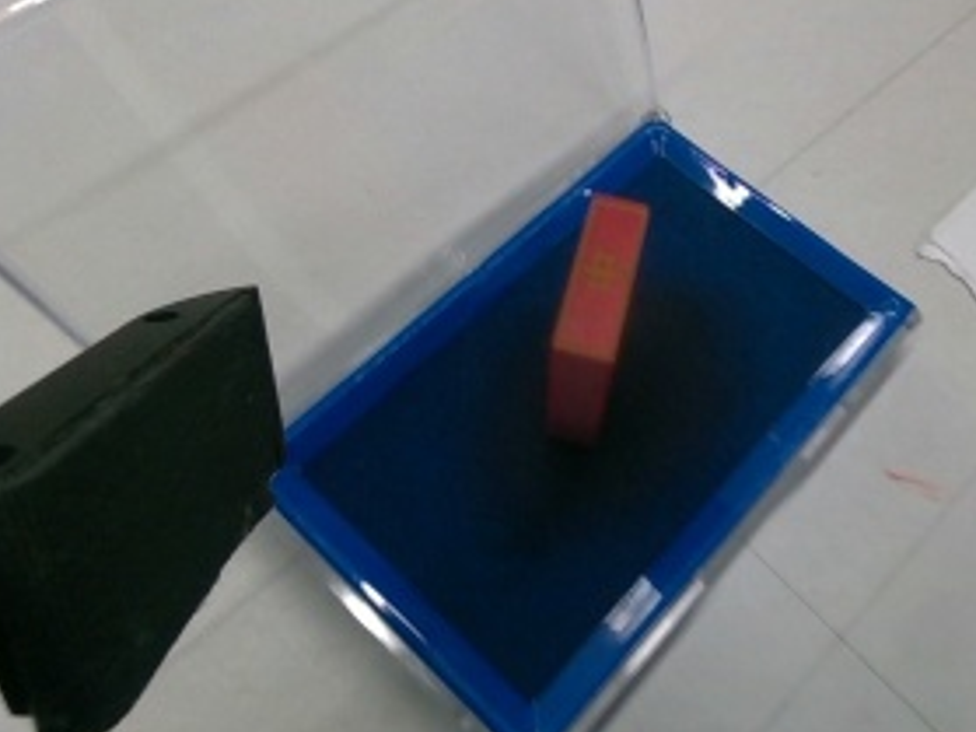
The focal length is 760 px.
approx. length of the red block = 4.8 cm
the red block grip opening = 1.0 cm
camera depth of the red block = 13.3 cm
